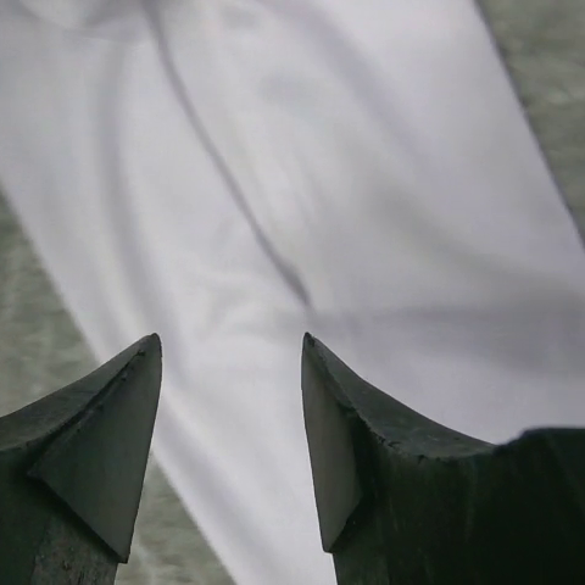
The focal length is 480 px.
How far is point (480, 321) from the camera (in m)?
0.195
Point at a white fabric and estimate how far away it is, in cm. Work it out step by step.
Location: (234, 176)
Opposite edges: (73, 315), (506, 78)
Span in pixels = sqrt((506 - 73)^2 + (315 - 78)^2) = 494 px
True span: about 22.1 cm
Distance = focal length * true span / span in pixels = 480 * 22.1 / 494 = 21.5 cm
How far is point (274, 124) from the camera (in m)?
0.201
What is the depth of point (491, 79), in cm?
17.5
